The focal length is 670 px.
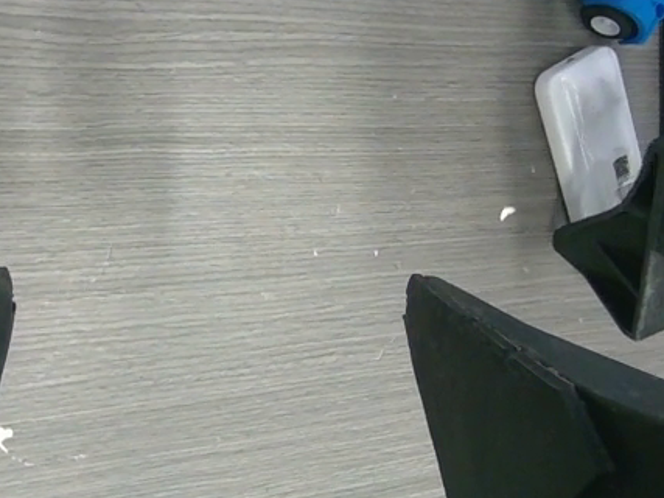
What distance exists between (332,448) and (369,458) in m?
0.025

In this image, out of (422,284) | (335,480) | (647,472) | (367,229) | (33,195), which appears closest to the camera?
(647,472)

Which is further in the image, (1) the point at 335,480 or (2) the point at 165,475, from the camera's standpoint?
(1) the point at 335,480

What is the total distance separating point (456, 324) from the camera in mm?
124

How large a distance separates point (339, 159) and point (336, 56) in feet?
0.160

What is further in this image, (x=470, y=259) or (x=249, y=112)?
(x=470, y=259)

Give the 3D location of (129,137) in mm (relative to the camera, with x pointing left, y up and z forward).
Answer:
(87, 48, 277)

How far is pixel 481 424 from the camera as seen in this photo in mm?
114

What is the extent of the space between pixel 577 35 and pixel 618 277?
133 mm

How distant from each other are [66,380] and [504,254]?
24.2cm

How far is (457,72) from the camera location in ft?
1.149

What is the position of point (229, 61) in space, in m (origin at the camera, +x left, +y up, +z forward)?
(0.046, 0.083, 0.291)

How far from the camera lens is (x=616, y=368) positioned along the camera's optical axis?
0.099 meters

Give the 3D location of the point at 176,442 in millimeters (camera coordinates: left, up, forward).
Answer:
(75, -93, 322)

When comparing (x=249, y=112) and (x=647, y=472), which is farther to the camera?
(x=249, y=112)

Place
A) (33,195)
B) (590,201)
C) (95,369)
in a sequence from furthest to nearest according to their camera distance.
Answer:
1. (590,201)
2. (95,369)
3. (33,195)

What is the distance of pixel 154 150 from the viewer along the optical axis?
28.4cm

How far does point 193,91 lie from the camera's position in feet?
0.940

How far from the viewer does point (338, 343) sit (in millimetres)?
353

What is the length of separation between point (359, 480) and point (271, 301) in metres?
0.120

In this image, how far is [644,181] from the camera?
12.04 inches

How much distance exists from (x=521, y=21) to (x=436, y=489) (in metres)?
0.262

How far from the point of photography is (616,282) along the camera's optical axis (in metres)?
0.355
